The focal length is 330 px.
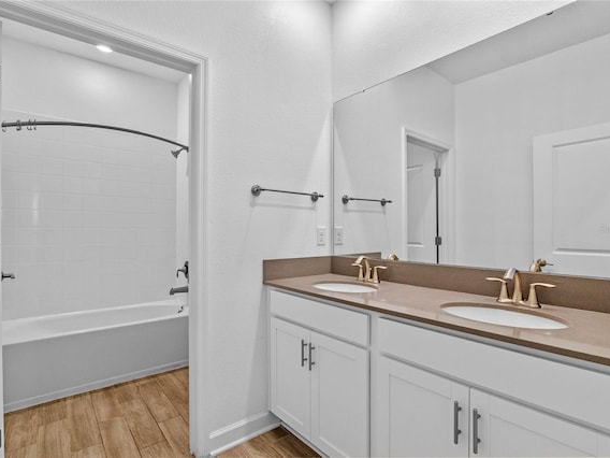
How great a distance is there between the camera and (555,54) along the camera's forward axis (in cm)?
137

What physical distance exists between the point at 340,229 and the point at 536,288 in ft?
3.71

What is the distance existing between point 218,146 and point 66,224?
1.95 metres

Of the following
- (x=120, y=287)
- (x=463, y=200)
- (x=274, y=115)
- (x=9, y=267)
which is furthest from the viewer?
(x=120, y=287)

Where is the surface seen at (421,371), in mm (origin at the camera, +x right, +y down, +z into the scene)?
(399, 489, 1154)

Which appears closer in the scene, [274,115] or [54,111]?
[274,115]

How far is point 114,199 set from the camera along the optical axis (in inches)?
119

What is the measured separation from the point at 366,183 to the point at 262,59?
960mm

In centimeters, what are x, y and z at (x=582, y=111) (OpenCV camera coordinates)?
(105, -45, 130)

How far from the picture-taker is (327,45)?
2.25 m

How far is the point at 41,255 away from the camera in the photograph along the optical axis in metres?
2.66

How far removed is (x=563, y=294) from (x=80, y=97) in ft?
11.8

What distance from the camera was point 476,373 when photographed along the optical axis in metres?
1.01

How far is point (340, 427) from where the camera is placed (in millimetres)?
1442

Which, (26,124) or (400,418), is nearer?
(400,418)

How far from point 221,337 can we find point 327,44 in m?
1.98

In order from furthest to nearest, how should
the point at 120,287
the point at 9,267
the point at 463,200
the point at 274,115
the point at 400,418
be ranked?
1. the point at 120,287
2. the point at 9,267
3. the point at 274,115
4. the point at 463,200
5. the point at 400,418

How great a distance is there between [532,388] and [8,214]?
3389 mm

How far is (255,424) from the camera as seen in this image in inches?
72.6

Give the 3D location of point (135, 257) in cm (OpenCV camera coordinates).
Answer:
(-163, 27, 313)

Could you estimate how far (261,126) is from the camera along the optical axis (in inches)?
74.7

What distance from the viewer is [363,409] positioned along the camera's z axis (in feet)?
4.41
